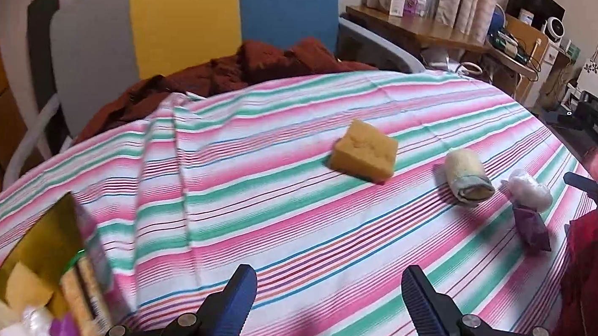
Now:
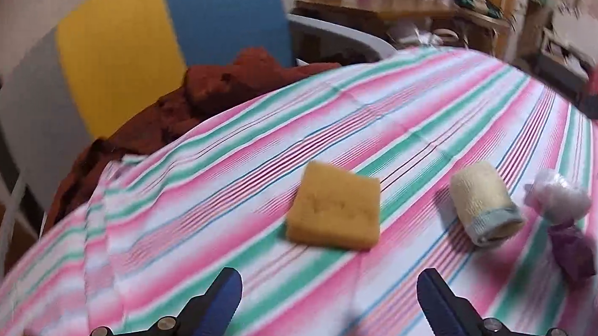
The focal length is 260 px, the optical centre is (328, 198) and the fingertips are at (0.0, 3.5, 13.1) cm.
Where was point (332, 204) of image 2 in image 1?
[366, 146]
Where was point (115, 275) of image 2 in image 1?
[181, 164]
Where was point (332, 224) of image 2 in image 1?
[364, 156]
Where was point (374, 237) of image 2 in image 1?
[389, 172]
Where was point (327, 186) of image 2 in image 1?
[364, 135]
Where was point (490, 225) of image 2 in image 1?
[468, 183]
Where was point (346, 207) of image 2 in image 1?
[374, 150]
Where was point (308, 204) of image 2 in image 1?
[350, 142]
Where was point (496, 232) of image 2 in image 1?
[472, 192]
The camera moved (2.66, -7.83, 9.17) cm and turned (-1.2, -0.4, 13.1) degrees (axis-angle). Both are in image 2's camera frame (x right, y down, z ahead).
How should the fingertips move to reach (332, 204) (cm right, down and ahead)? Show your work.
In image 1: (366, 146)
Lens distortion: small
Without the rotation = (366, 146) rotated by (1.2, 0.4, -13.1) degrees = (355, 133)
Shift in y = 133 - 204 = -71 px
Pixels from centre = 133 - 198 = -65 px
Depth = (focal length * move down - pixels from centre * move ahead) / shift = (260 * (-7.83) - (-65) * 9.17) / (-71) = (-2035.8 - (-596.05)) / (-71) = -1439.75 / (-71) = 20.3 cm
Right of the camera = (x - centre x) * depth / focal length = (332 - 328) * 20.3 / 260 = 0.3 cm
Down from the camera = (y - centre y) * depth / focal length = (204 - 198) * 20.3 / 260 = 0.5 cm
From the fingertips = (right, down, depth) - fingertips = (0.3, 0.5, 20.3) - (0.0, 3.5, 13.1) = (0.3, -3.0, 7.2) cm
Between the fingers? no
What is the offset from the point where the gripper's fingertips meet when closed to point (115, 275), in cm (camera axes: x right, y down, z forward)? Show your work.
In image 1: (181, 164)
Lens distortion: too large to triangulate
Depth ≈ 18.0 cm
Right of the camera ≈ -20.6 cm
Down from the camera ≈ 7.4 cm
From the fingertips = (right, down, depth) - fingertips = (-20.6, 7.4, 18.0) - (0.0, 3.5, 13.1) = (-20.6, 3.9, 4.9) cm
Between the fingers? no
